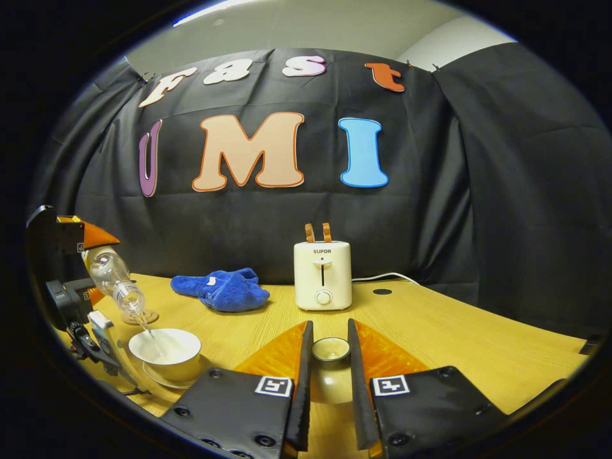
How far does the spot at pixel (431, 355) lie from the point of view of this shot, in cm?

around 19.1 cm

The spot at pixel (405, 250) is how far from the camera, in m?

around 0.635 m

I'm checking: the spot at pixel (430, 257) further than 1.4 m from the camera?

nope

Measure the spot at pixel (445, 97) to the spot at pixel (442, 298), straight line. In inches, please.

around 39.1 in

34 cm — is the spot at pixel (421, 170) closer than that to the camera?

nope

